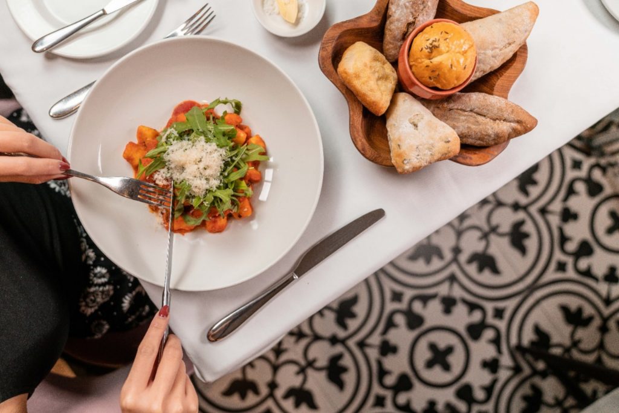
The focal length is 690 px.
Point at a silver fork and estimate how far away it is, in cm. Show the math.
Location: (129, 188)
Edges: (63, 172), (171, 200)
Apparent size = sqrt((171 - 63)**2 + (200 - 172)**2) = 112 px
Real size ~ 11.4 cm
Distance from the camera = focal length * real size / apparent size = 690 * 11.4 / 112 = 70.2 cm
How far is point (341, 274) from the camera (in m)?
0.761
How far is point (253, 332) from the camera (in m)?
0.755
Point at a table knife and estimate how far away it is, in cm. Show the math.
Location: (168, 273)
Edges: (155, 367), (172, 182)
Apparent size = sqrt((172 - 155)**2 + (367 - 182)**2) = 186 px
Real size ~ 19.4 cm
Distance from the camera = focal length * real size / apparent size = 690 * 19.4 / 186 = 72.0 cm
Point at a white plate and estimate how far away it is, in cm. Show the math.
Location: (154, 109)
Edges: (113, 66), (280, 257)
Apparent size = sqrt((280 - 113)**2 + (257 - 66)**2) = 254 px
Real size ~ 27.2 cm
Distance from the camera = focal length * real size / apparent size = 690 * 27.2 / 254 = 73.9 cm
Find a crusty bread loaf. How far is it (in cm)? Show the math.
Location: (482, 118)
Edges: (421, 103), (534, 126)
Apparent size = sqrt((534 - 421)**2 + (126 - 103)**2) = 115 px
Real size ~ 11.7 cm
Distance from the camera = focal length * real size / apparent size = 690 * 11.7 / 115 = 70.2 cm
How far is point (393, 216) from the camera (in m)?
0.765
